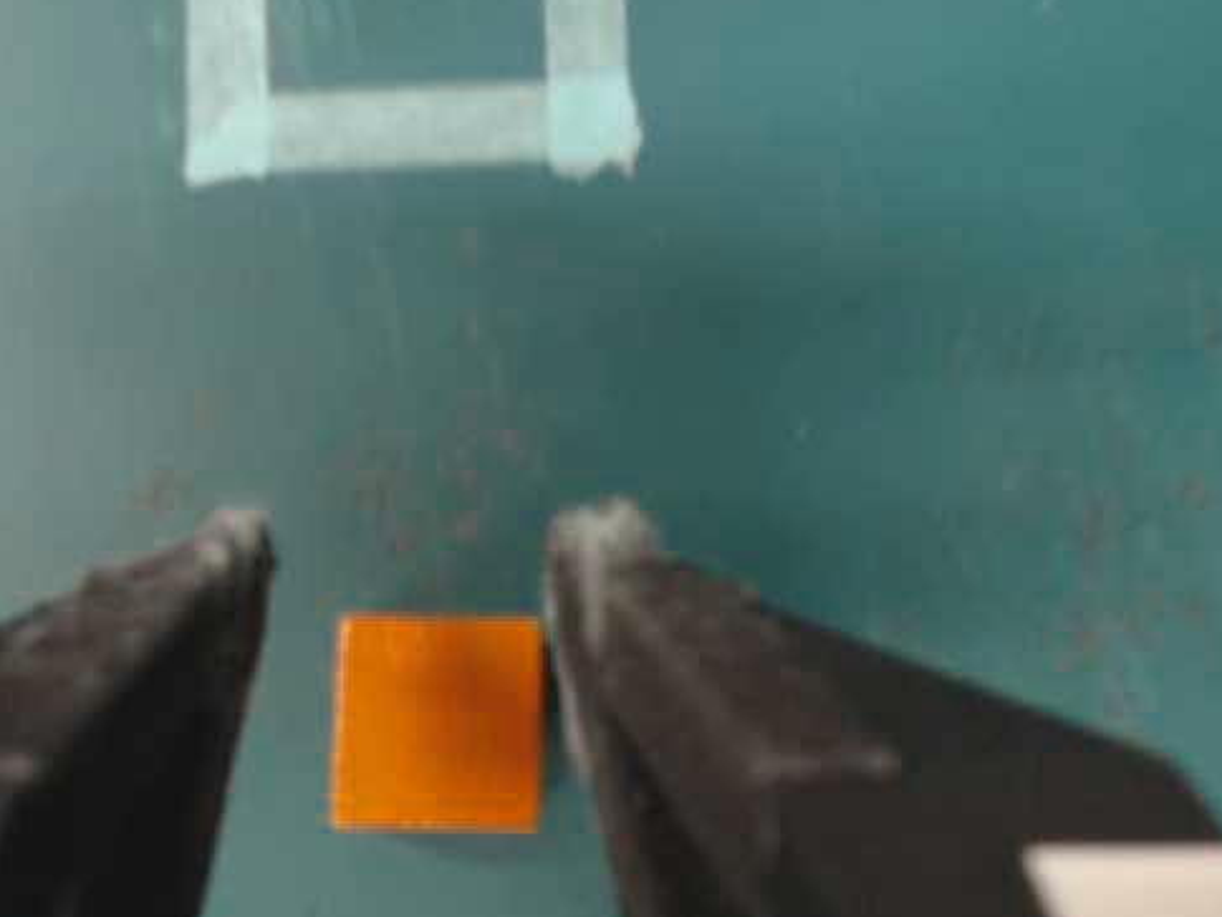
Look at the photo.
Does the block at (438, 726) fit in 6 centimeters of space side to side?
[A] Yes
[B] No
[A] Yes
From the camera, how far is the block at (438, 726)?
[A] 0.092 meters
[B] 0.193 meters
[B] 0.193 meters
